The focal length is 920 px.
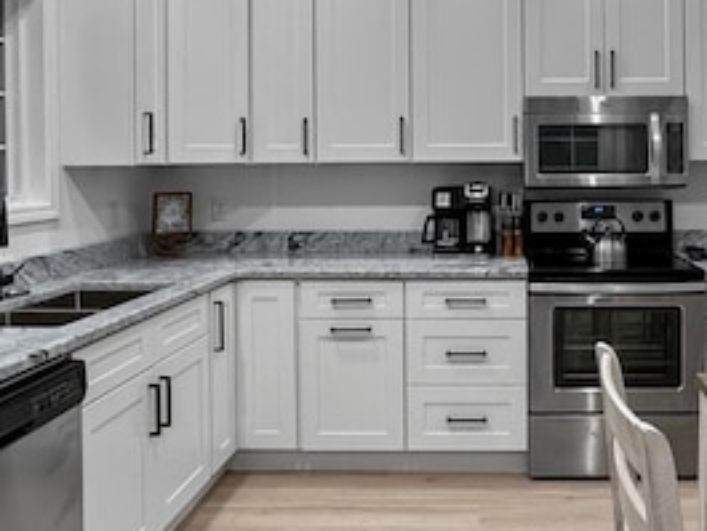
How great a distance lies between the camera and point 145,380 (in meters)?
3.03

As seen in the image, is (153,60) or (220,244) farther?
(220,244)

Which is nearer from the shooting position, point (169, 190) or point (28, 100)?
point (28, 100)

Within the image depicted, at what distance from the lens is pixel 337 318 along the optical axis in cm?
397

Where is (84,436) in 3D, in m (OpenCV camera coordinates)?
(-0.68, 0.44, 2.55)

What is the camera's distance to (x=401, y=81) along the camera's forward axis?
13.8 feet

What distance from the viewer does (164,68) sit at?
404 centimetres

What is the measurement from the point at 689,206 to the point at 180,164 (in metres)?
2.43

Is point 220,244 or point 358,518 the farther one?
point 220,244

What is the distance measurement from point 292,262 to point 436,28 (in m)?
1.25

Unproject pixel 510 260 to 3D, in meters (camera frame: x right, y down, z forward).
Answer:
(0.73, -0.02, 4.17)

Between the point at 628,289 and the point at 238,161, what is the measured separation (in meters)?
1.83

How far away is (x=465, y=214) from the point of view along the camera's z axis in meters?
4.44

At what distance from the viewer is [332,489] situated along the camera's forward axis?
389 cm

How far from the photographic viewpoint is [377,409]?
399 centimetres

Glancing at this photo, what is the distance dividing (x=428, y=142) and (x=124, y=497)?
209cm

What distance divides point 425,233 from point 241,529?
167 cm

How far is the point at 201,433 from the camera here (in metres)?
3.61

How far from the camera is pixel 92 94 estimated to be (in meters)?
3.90

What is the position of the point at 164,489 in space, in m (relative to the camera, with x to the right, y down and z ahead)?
(-0.61, 0.73, 3.21)

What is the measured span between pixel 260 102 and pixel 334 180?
58cm
